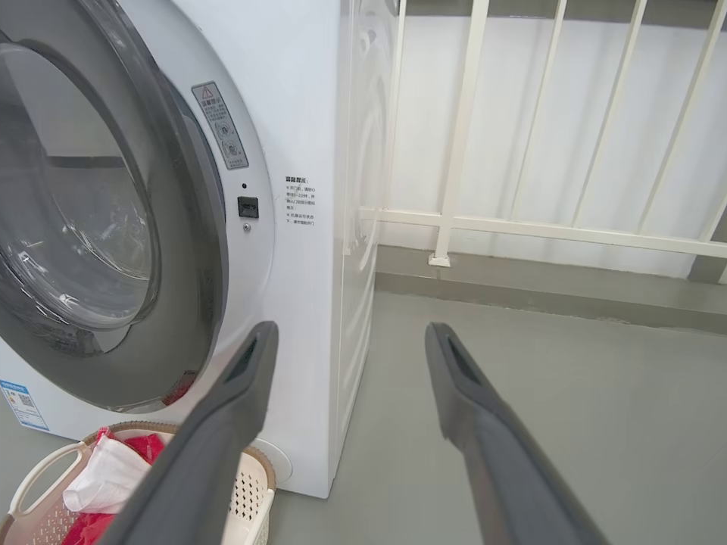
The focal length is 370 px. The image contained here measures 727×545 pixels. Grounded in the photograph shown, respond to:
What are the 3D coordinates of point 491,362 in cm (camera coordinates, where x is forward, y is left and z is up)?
(96.9, -32.9, -23.7)

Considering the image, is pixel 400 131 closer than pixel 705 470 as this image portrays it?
No

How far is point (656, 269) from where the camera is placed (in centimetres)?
141.1

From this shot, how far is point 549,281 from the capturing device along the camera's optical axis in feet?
4.24

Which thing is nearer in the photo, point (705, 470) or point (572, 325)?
point (705, 470)

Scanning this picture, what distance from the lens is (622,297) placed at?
48.15 inches

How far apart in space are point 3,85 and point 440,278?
113.3 cm

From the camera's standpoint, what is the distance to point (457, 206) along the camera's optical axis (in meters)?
1.42

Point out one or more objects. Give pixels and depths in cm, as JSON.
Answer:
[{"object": "white railing", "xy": [537, 228], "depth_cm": 129.0}]

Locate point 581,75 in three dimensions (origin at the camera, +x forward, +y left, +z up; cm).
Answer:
(120.7, -66.4, 60.4)

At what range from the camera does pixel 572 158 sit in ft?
4.23

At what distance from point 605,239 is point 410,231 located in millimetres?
646

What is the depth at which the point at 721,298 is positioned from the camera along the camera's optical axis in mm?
1257

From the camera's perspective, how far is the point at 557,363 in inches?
38.90

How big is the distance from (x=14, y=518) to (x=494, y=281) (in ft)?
4.17

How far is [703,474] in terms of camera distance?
677 millimetres

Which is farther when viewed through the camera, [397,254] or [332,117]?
[397,254]

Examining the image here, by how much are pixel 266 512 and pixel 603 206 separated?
54.23 inches
